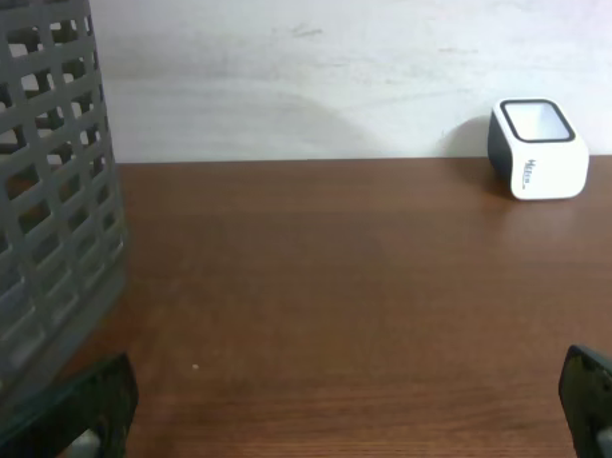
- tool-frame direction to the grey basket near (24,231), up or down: down
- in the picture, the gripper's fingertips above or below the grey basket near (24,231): below
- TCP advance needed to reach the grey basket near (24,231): 0.15 m
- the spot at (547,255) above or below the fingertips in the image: above
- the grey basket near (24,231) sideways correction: 0.19 m to the left
